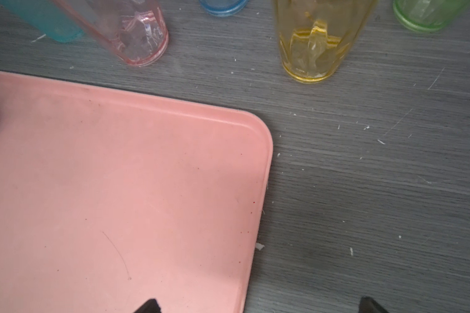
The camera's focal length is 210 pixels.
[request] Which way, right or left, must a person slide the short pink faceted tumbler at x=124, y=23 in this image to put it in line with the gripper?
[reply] right
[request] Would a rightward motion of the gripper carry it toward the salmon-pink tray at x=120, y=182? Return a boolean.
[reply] false
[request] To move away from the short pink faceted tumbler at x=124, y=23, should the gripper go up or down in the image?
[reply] down
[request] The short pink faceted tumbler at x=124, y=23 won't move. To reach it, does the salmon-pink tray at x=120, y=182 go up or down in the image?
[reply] up
